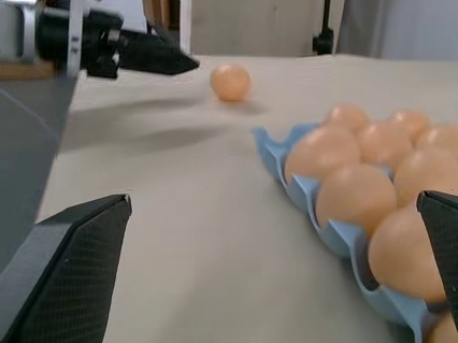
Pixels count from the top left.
Prompt: Do you think the carton near (343, 238) or the loose egg near (230, 81) is closer to the camera? Answer in a sentence.
Response: Comparing the carton near (343, 238) with the loose egg near (230, 81), the nearer to the camera is the carton.

Prompt: Could you tell me whether the loose egg near (230, 81) would fit into a gap 0.8 inches wide? Reply YES or NO.
Response: NO

Prompt: Estimate the real-world distance between the carton near (343, 238) and the loose egg near (230, 81). I need it in inches. Round it. Answer in a sentence.
Response: The Euclidean distance from the carton near (343, 238) to the loose egg near (230, 81) measures 11 inches.

